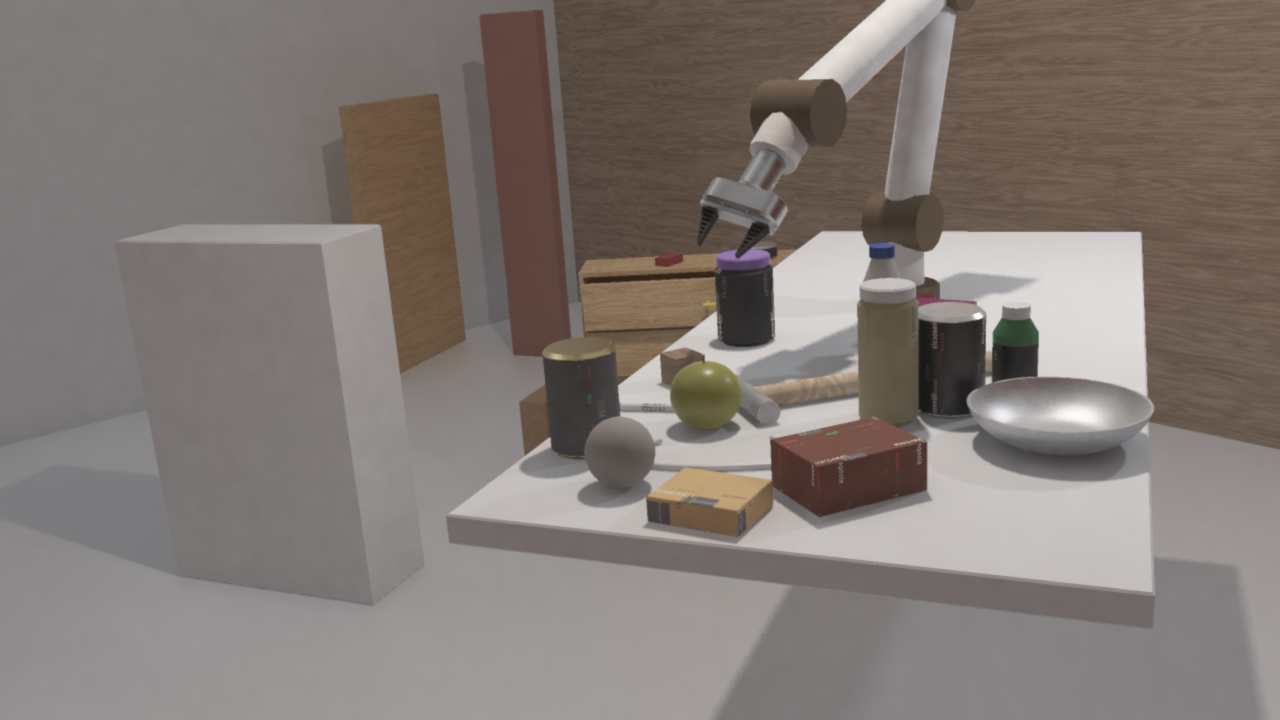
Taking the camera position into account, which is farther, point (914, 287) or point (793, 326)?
point (793, 326)

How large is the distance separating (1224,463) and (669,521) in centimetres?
262.7

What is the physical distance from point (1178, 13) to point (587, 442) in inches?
107.56

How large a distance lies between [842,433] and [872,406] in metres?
0.15

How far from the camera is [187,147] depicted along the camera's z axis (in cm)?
420.1

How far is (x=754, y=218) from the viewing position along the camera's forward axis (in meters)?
1.33

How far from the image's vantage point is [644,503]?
1.05m

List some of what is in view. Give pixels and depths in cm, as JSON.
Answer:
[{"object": "bottle", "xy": [1015, 343], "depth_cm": 123.7}, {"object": "can", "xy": [950, 357], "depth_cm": 118.5}]

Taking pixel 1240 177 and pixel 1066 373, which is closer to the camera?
pixel 1066 373

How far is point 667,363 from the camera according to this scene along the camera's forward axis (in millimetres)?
1379

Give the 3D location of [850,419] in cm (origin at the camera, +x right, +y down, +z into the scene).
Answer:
(22.4, 6.3, 122.6)

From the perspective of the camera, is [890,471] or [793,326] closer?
[890,471]

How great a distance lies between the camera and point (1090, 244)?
2.02 m

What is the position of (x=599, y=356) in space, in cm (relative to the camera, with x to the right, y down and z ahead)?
(-4.0, -0.3, 113.8)

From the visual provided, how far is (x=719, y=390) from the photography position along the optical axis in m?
1.19

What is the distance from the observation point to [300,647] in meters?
2.48

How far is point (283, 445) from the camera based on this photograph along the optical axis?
260.8 cm

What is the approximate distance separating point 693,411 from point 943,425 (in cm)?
25.8
